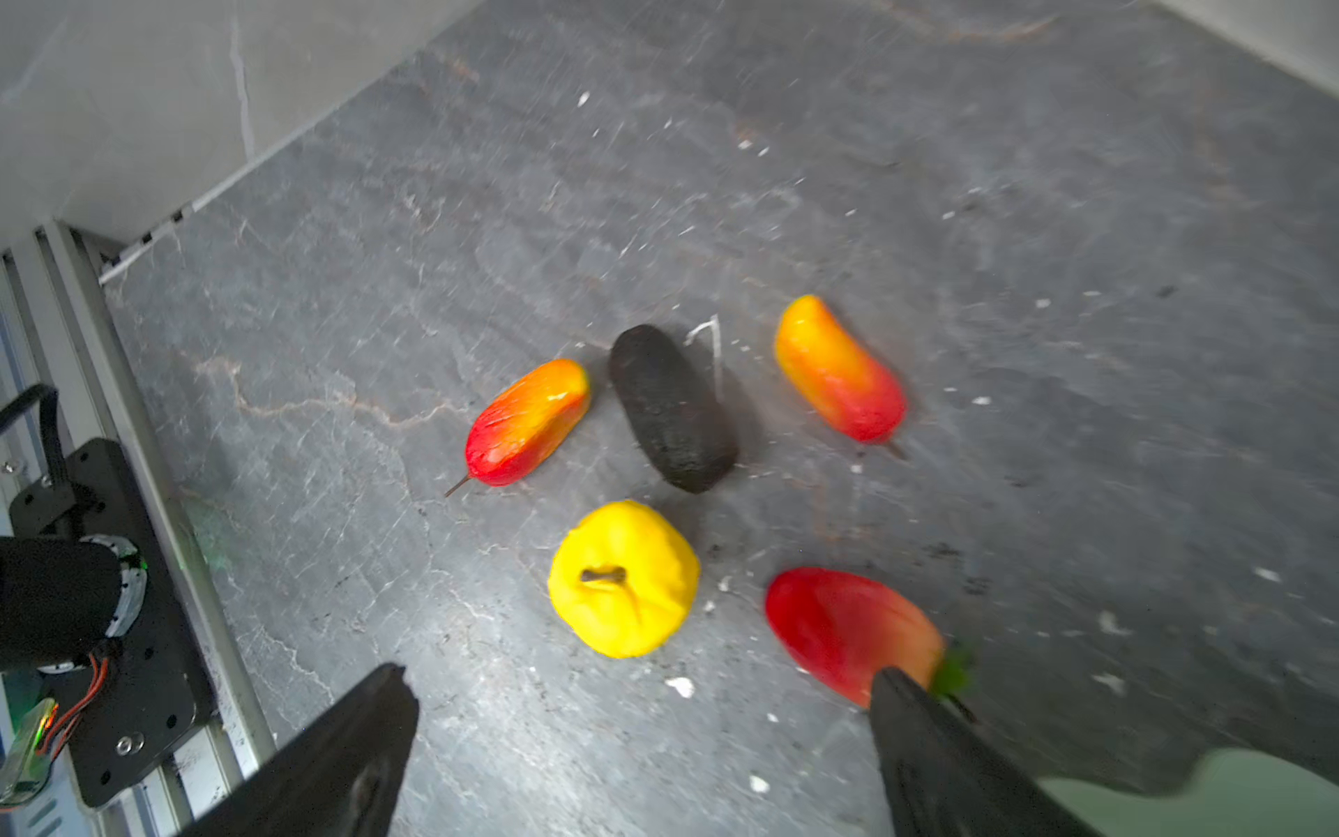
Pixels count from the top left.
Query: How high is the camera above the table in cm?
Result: around 26.0cm
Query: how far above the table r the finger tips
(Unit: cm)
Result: around 15.5cm
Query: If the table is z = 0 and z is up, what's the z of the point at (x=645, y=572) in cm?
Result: around 5.3cm
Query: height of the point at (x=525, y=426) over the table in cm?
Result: around 3.6cm
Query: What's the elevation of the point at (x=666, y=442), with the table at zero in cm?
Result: around 3.9cm
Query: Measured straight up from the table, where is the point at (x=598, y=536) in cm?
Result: around 5.2cm
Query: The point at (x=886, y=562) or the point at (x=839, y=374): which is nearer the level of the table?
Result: the point at (x=886, y=562)
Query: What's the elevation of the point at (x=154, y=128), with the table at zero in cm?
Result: around 3.2cm
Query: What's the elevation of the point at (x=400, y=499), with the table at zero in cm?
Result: around 0.0cm
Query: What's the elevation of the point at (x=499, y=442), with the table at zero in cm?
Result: around 3.5cm
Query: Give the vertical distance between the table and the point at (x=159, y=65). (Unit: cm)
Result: around 5.3cm
